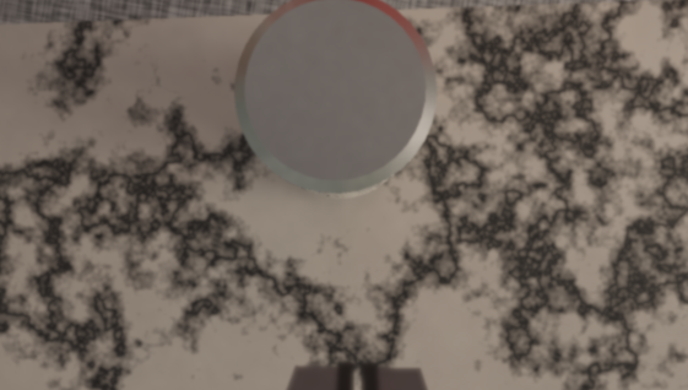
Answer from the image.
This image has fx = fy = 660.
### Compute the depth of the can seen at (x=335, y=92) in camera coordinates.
212mm

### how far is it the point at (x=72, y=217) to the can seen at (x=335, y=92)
188mm

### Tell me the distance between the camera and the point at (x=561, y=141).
333mm

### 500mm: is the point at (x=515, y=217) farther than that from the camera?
no

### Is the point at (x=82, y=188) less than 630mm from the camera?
yes

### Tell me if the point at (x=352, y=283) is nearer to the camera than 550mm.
yes

